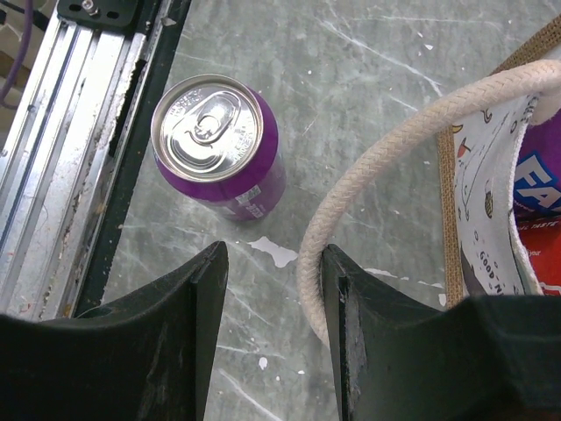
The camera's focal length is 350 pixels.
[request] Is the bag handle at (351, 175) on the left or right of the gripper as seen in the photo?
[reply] right
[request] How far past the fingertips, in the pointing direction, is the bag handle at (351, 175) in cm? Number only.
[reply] 0.8
